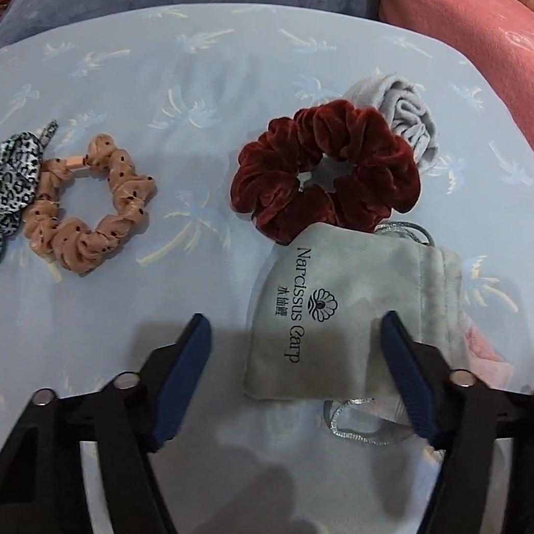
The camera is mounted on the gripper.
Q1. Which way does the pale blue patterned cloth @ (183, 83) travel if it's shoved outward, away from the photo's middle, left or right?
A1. Left.

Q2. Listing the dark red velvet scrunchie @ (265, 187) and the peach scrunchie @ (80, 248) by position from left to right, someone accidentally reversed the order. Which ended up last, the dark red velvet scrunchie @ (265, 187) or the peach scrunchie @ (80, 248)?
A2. The peach scrunchie.

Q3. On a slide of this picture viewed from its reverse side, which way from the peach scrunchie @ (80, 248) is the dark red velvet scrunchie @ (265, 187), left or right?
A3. Left.

